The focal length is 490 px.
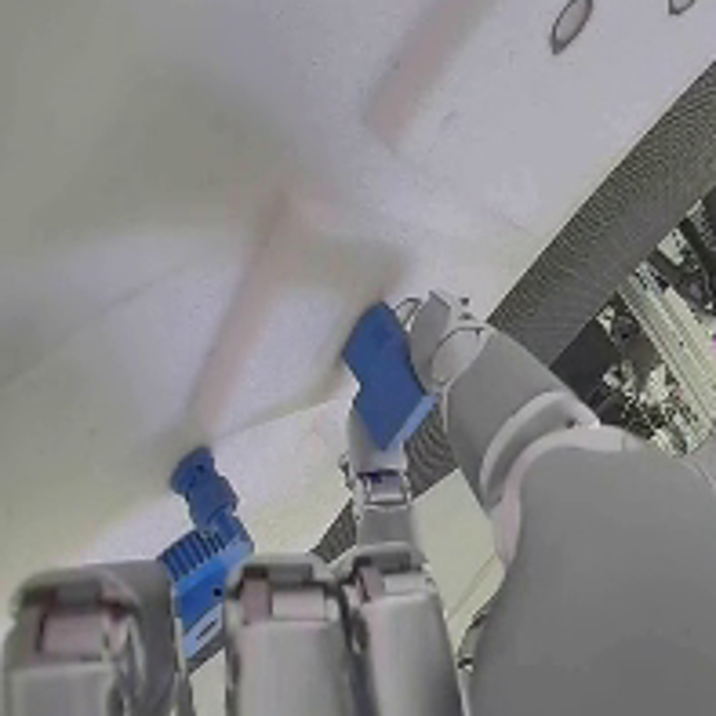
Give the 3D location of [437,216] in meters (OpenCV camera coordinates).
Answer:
(0.021, -0.032, 0.136)

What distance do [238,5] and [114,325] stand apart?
0.047 m

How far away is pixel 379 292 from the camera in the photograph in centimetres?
14.5

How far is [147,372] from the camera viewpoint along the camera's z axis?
100 millimetres

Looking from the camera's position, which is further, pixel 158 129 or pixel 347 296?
pixel 347 296

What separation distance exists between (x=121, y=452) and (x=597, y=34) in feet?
0.462

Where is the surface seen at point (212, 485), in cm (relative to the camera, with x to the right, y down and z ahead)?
(-4.2, 2.7, 13.6)

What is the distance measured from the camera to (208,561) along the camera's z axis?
167mm

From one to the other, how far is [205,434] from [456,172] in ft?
0.281

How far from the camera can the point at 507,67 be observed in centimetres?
10.5

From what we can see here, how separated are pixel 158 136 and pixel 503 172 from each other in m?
0.103

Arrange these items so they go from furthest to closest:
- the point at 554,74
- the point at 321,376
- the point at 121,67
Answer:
the point at 321,376 → the point at 554,74 → the point at 121,67

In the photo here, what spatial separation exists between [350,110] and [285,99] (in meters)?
0.015

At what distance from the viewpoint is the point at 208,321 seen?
0.343ft

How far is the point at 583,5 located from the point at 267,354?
0.334ft

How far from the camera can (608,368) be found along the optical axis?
1.661 metres

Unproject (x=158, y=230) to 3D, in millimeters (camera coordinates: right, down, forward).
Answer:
(-33, -17, 80)

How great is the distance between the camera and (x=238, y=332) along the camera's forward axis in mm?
114

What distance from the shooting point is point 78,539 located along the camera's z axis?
0.115 m

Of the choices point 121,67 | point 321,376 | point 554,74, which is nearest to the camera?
point 121,67

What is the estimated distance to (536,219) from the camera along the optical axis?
0.189 metres

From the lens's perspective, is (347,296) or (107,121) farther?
(347,296)
